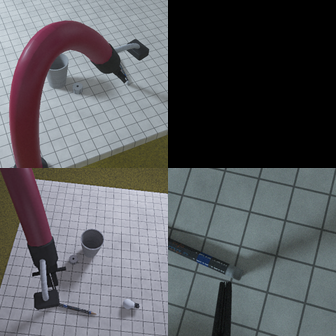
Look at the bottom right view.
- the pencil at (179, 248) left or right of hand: Left.
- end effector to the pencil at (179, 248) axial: 2.6 centimeters.
